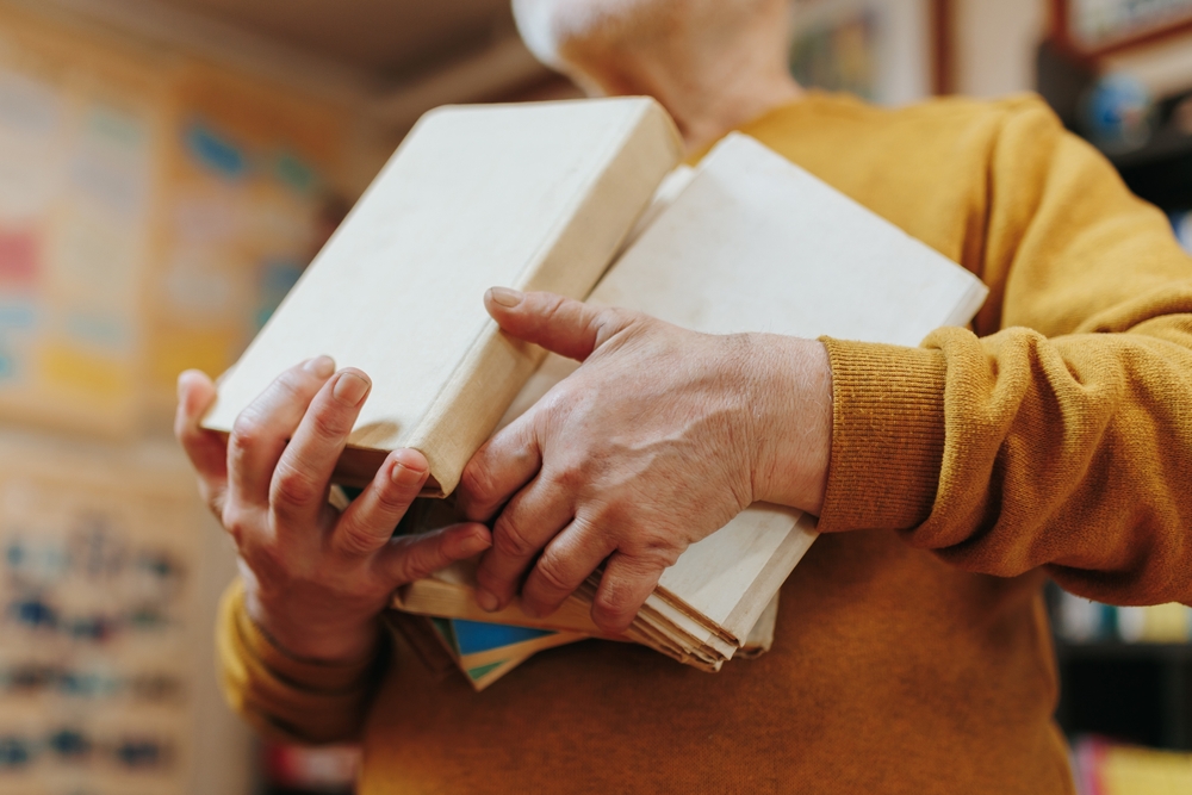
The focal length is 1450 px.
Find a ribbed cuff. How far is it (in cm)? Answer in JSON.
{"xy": [883, 435], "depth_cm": 60.2}
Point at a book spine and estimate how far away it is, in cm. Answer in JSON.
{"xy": [551, 274], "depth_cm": 64.8}
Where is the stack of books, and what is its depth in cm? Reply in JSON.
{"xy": [570, 248], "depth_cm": 65.6}
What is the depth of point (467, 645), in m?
0.685
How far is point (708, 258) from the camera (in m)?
0.689
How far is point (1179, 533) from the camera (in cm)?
61.7
